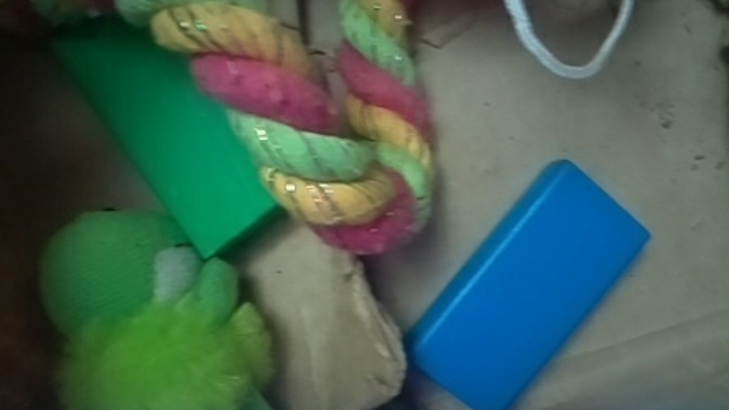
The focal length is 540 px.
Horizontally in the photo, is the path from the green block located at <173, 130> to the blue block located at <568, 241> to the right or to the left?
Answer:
right
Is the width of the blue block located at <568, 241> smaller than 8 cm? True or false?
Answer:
True
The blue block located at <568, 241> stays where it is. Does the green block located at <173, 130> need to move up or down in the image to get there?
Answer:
down
